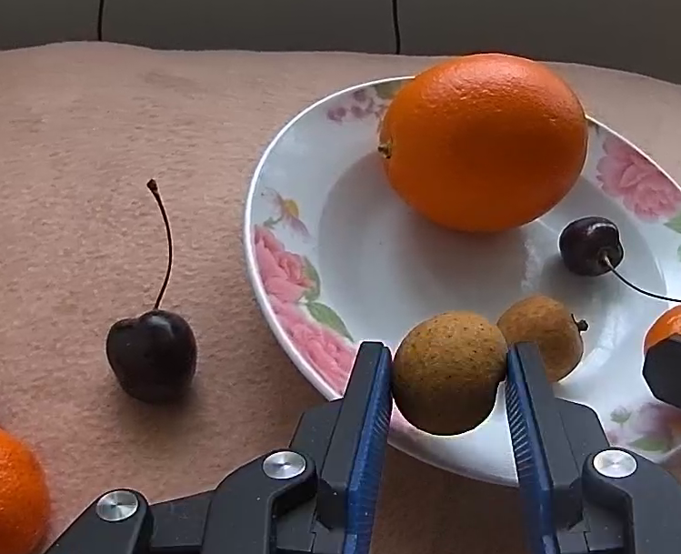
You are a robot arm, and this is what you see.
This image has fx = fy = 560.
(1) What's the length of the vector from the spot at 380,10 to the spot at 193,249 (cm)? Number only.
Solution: 30.0
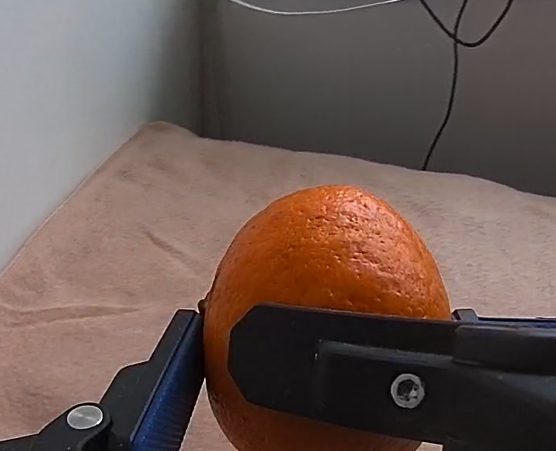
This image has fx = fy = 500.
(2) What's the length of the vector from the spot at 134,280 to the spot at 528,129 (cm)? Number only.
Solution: 42.1
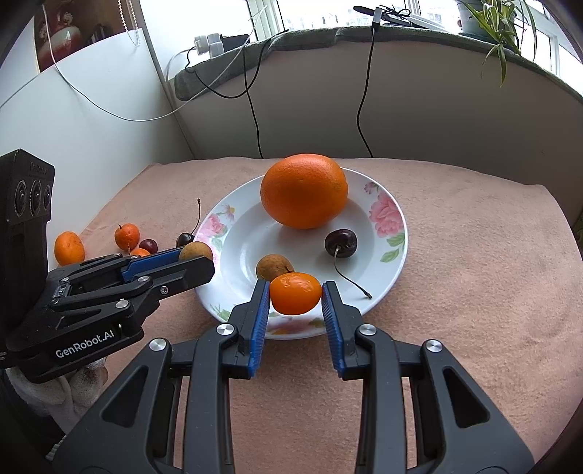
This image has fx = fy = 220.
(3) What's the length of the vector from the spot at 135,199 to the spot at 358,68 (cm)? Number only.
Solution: 48.3
